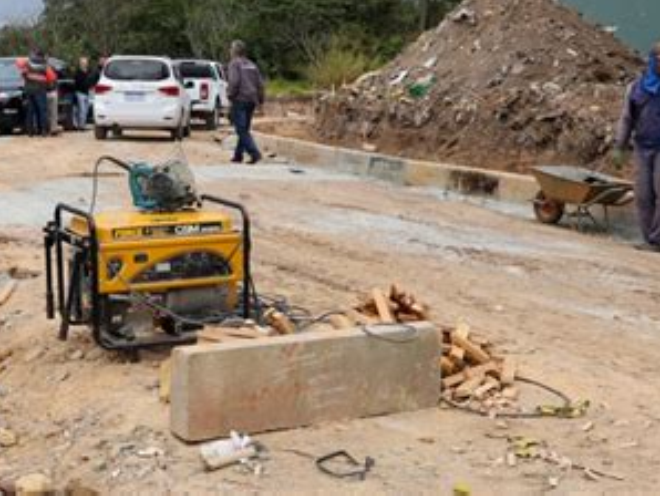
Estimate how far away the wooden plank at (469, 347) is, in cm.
614.8
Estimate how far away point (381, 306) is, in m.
6.496
